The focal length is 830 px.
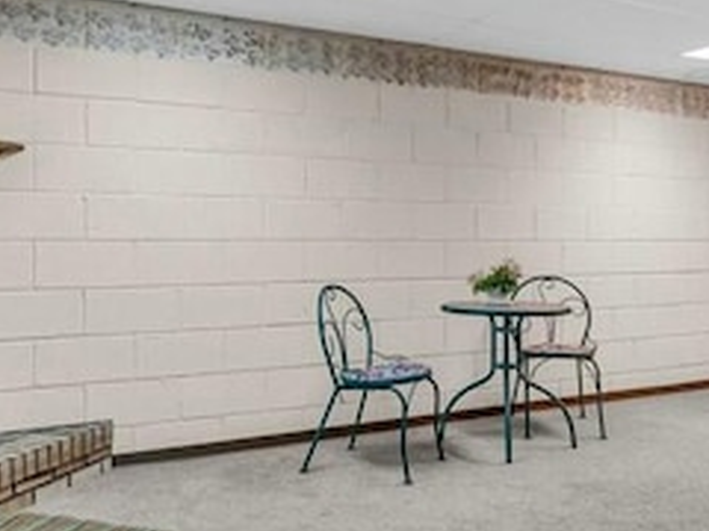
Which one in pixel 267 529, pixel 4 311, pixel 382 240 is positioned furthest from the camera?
pixel 382 240

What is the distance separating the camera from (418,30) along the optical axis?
4.39 meters

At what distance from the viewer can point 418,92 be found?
469 cm

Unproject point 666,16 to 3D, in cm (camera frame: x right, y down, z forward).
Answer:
(155, -124, 402)

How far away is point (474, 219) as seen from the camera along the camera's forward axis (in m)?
4.88

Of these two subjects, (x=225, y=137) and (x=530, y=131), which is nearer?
(x=225, y=137)

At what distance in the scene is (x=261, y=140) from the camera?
426 centimetres

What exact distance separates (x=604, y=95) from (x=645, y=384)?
6.41ft

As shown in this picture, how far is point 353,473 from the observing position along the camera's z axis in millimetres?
3816

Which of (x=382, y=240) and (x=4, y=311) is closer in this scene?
(x=4, y=311)

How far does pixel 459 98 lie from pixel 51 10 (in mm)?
2235

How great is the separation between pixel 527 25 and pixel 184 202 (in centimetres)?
197

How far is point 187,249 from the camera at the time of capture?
13.5ft

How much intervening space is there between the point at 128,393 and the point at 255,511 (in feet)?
3.36

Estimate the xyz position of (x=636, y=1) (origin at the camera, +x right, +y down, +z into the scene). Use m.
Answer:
(1.33, -1.24, 3.79)

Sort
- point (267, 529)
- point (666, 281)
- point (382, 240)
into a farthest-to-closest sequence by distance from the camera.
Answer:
point (666, 281)
point (382, 240)
point (267, 529)

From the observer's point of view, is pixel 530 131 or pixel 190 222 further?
pixel 530 131

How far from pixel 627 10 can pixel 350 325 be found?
2142 millimetres

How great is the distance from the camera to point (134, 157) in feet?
13.1

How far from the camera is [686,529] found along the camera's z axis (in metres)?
3.02

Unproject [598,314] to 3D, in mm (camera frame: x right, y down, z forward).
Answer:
(1596, 310, 5337)

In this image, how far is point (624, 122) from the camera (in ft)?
17.8

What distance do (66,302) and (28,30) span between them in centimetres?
123
